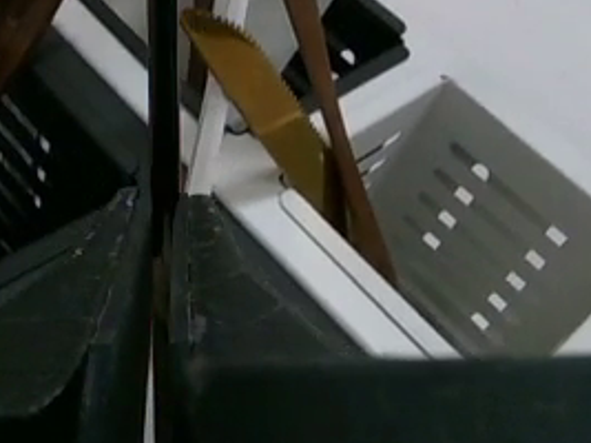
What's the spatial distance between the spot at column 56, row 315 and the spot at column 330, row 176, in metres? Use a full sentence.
Between the spot at column 56, row 315 and the spot at column 330, row 176, the distance is 0.150 m.

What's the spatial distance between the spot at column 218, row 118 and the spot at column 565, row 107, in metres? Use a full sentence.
Between the spot at column 218, row 118 and the spot at column 565, row 107, the distance is 0.346 m.

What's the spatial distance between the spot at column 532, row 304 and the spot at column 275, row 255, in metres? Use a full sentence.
Between the spot at column 532, row 304 and the spot at column 275, row 255, the distance is 0.118 m.

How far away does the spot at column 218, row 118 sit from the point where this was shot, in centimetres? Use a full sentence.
In camera coordinates, the spot at column 218, row 118 has a depth of 19.8 cm.

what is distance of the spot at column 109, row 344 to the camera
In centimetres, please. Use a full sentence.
The z-distance from the camera to the spot at column 109, row 344 is 8.6 cm.

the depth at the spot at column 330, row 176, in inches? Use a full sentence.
From where the picture was taken, the spot at column 330, row 176 is about 9.2 in away.

